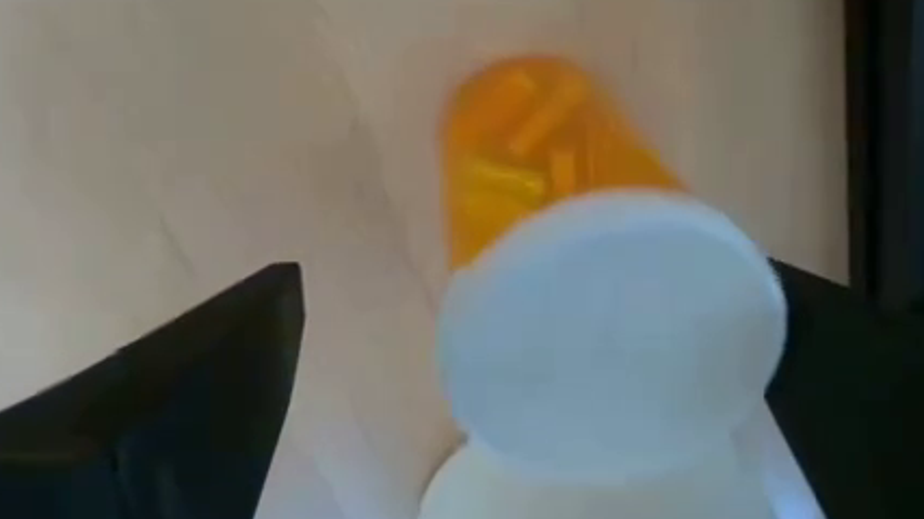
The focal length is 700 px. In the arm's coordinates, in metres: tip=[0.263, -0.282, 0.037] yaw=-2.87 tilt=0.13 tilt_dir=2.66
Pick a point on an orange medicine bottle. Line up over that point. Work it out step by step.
Orange medicine bottle: pixel (529, 152)
Going straight down, the gripper lands at: (518, 298)
Offset right in the picture ≈ 0.005 m
Offset up in the picture ≈ 0.016 m
Picture right, in the arm's axes = (cos(yaw), sin(yaw)) = (cos(-2.87), sin(-2.87)) = (-0.963, -0.268)
Picture up, in the arm's axes = (-sin(yaw), cos(yaw)) = (0.268, -0.963)
Move = offset right * picture right + offset up * picture up = 0.005 * (-0.963, -0.268) + 0.016 * (0.268, -0.963) = (-0.001, -0.017) m
New position = tip + move = (0.263, -0.282) + (-0.001, -0.017) = (0.262, -0.299) m
Distance to move = sqrt((-0.001)^2 + (-0.017)^2) = 0.017 m
Lined up before the move (within 0.02 m)? 0.017 < 0.02, so yes
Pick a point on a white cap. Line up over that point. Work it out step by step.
White cap: pixel (609, 314)
Going straight down, the gripper lands at: (518, 298)
Offset right in the picture ≈ 0.007 m
Offset up in the picture ≈ 0.010 m (measured in the arm's xy plane; from this camera angle, the point appears below the landing spot)
Picture right, in the arm's axes = (cos(yaw), sin(yaw)) = (cos(-2.87), sin(-2.87)) = (-0.963, -0.268)
Picture up, in the arm's axes = (-sin(yaw), cos(yaw)) = (0.268, -0.963)
Move = offset right * picture right + offset up * picture up = 0.007 * (-0.963, -0.268) + 0.010 * (0.268, -0.963) = (-0.004, -0.012) m
New position = tip + move = (0.263, -0.282) + (-0.004, -0.012) = (0.259, -0.294) m
Distance to move = sqrt((-0.004)^2 + (-0.012)^2) = 0.013 m
Lined up before the move (within 0.02 m)? 0.013 < 0.02, so yes
